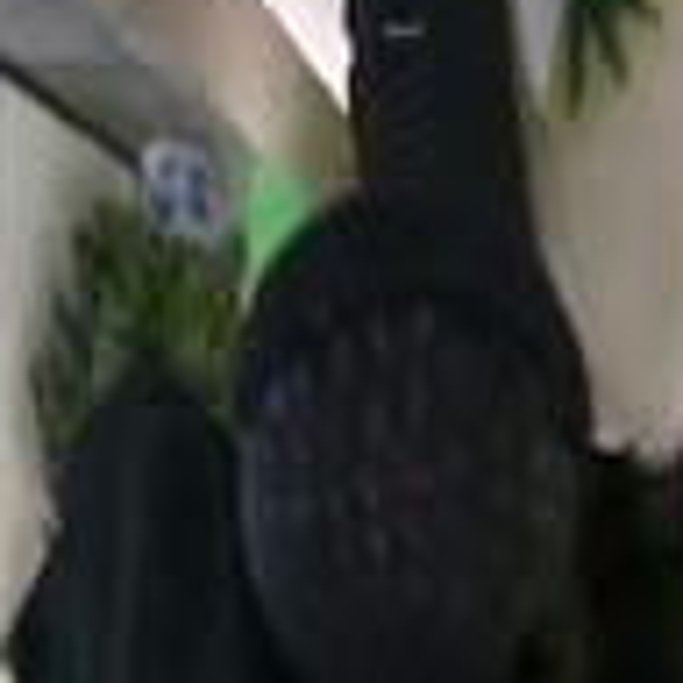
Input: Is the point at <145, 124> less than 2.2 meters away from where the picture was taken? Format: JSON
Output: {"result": false}
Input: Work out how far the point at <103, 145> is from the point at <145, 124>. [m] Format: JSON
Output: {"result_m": 0.24}
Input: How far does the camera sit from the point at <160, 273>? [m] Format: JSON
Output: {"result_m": 2.83}
